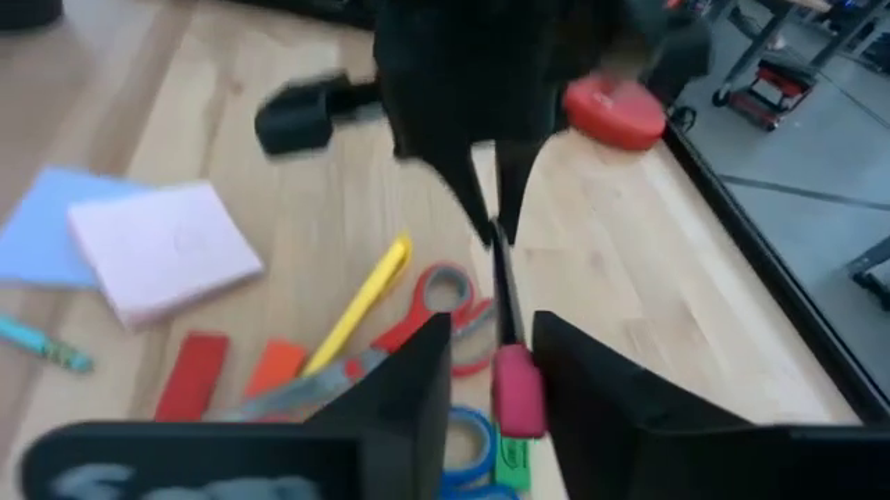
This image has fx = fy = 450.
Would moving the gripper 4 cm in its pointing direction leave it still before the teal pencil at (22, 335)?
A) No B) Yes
B)
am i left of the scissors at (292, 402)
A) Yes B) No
B)
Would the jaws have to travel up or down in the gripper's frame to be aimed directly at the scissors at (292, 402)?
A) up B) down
B)
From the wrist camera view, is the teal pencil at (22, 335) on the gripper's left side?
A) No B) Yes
B)
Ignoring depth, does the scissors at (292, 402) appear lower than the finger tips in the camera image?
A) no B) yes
B)
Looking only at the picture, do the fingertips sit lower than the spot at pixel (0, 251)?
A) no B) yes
B)
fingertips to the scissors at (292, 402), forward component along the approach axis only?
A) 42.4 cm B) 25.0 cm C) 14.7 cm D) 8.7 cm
D)
